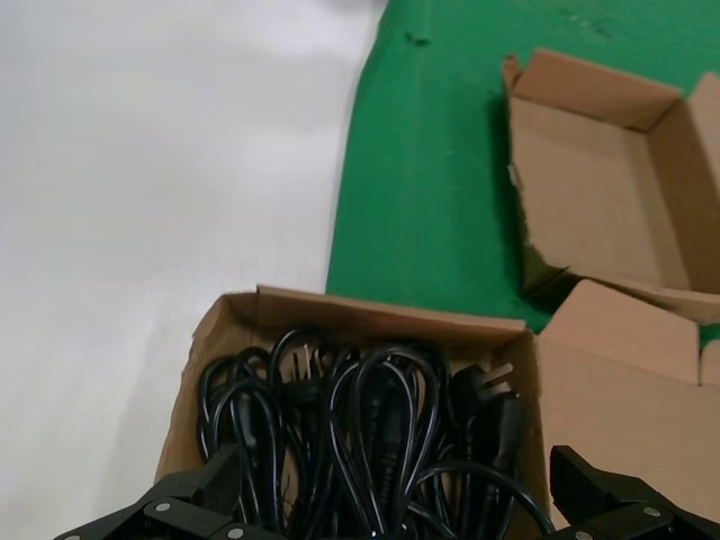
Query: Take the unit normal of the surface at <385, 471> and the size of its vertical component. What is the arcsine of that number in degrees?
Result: 74°
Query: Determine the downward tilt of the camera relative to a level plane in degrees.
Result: 61°
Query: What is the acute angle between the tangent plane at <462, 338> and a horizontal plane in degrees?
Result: 84°
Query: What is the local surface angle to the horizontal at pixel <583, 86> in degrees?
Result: 80°
